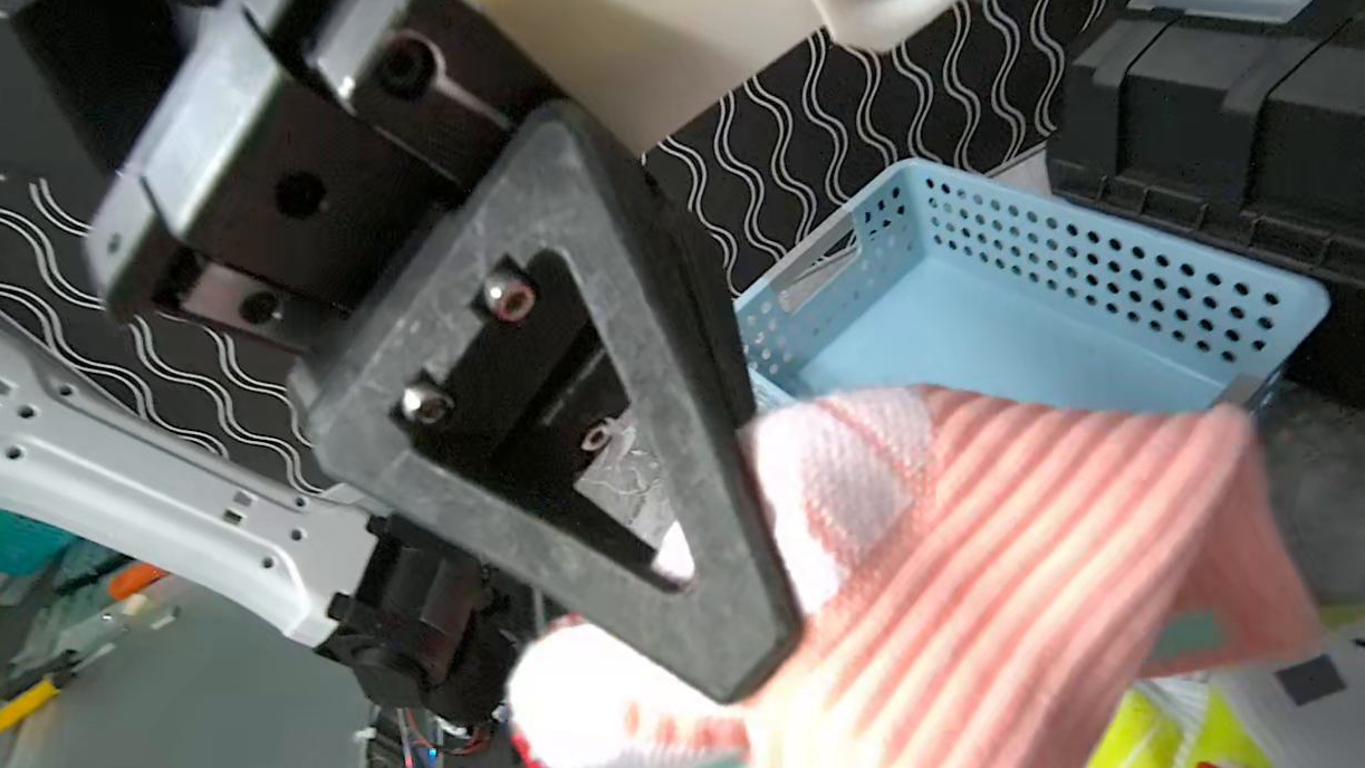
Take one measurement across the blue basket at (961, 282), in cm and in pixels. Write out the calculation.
True size ≈ 32.4 cm
Edges: (762, 281), (1324, 289)
Size in the image = √((1324 − 762)² + (289 − 281)²) = 562 px
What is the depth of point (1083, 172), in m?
0.444
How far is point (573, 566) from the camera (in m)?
0.104
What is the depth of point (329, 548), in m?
0.398
